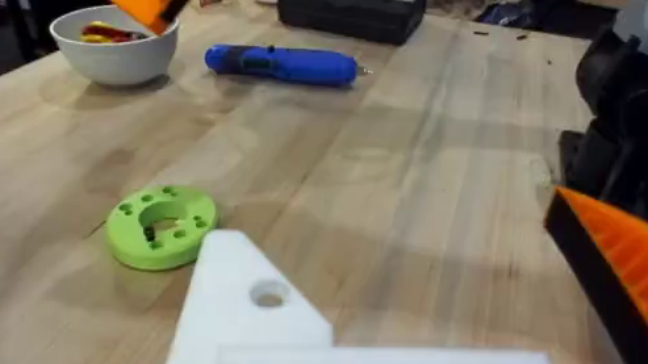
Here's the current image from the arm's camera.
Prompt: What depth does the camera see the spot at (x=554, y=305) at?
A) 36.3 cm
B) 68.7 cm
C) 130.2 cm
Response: A

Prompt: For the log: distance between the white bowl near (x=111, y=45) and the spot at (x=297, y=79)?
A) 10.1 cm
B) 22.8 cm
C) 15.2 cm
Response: B

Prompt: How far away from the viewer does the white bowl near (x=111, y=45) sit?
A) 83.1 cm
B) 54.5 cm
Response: B

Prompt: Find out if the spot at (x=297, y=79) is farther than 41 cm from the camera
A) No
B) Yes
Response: B

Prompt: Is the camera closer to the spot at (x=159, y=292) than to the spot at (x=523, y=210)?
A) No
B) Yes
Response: B

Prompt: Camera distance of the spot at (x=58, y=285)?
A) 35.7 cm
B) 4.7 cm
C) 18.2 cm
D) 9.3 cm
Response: A

